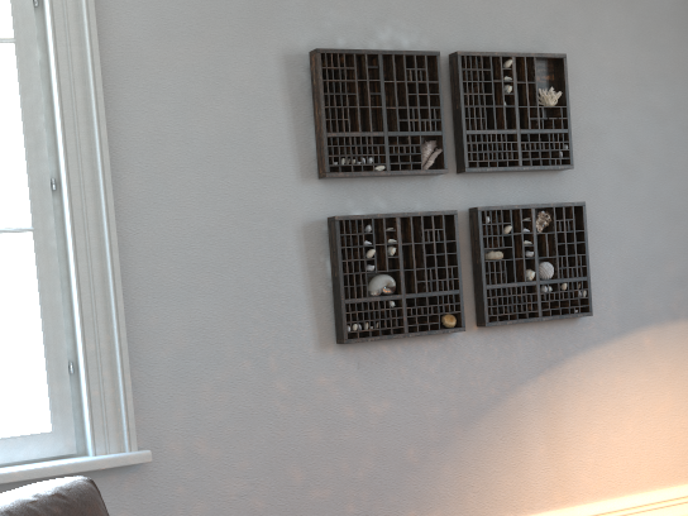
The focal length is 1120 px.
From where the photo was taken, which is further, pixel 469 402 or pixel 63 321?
pixel 469 402

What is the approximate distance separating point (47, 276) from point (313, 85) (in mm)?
1060

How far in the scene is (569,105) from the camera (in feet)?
13.4

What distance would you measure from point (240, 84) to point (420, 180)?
71cm

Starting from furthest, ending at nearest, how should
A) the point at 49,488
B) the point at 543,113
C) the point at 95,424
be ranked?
the point at 543,113, the point at 95,424, the point at 49,488

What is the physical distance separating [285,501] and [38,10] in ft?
5.52

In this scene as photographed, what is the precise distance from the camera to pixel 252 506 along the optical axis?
3472 millimetres

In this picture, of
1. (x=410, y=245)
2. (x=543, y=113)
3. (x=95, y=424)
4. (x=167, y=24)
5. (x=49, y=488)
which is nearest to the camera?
(x=49, y=488)

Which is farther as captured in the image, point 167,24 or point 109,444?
point 167,24

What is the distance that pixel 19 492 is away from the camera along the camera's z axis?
2387mm

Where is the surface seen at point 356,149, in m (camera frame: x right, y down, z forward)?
(0.04, -0.35, 3.69)

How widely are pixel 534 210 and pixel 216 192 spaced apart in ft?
3.81

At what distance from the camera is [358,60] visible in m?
3.77

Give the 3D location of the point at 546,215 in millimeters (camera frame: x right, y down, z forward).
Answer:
(720, -149, 4011)

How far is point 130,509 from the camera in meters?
3.30

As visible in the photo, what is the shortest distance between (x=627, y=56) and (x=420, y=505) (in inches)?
74.5

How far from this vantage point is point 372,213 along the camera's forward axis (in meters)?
3.77

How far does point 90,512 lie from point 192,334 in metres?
1.00

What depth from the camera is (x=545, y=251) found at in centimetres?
400

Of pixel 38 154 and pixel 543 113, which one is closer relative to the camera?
pixel 38 154

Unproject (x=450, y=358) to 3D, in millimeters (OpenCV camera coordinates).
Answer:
(367, 347, 3852)

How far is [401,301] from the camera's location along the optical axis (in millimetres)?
3717

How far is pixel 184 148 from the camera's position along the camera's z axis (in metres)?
3.49
